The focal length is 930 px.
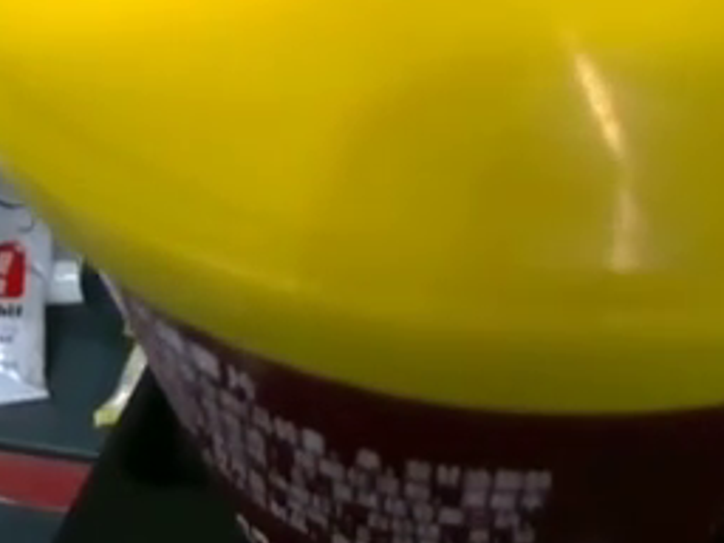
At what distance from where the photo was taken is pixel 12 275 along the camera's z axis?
681 mm

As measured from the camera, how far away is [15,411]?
2.203 ft

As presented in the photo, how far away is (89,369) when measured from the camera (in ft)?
2.26

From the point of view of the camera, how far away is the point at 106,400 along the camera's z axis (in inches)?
26.67

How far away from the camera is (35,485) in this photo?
675 millimetres
